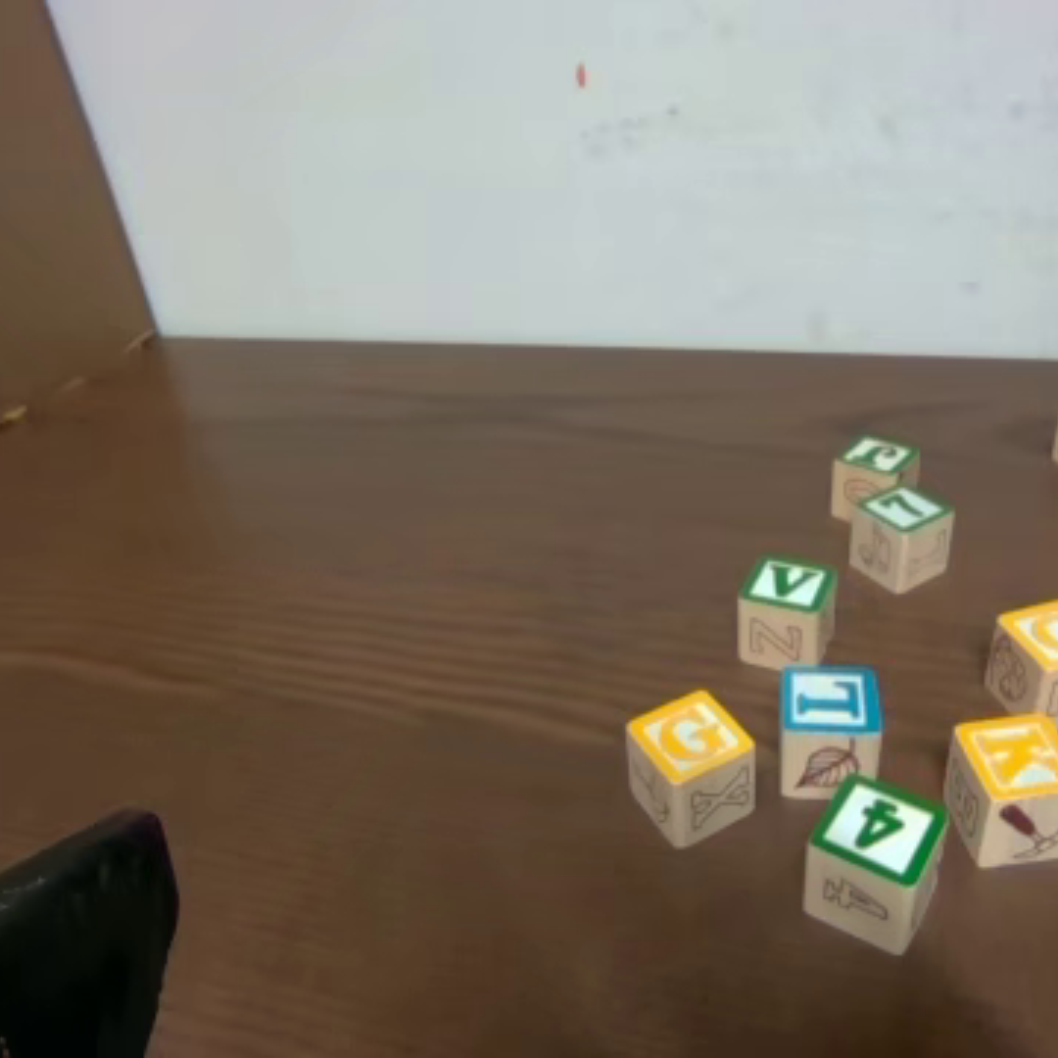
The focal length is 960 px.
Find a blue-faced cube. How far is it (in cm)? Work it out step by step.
Location: (833, 700)
Opposite edges: (780, 733), (880, 733)
Size in the image = 880 - 780 = 100 px
Actual size: about 3.0 cm
Distance from the camera = focal length * actual size / size in the image = 960 * 3.0 / 100 = 28.8 cm
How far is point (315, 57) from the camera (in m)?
0.584
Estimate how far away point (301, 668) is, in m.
0.380
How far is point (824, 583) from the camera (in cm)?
35.3
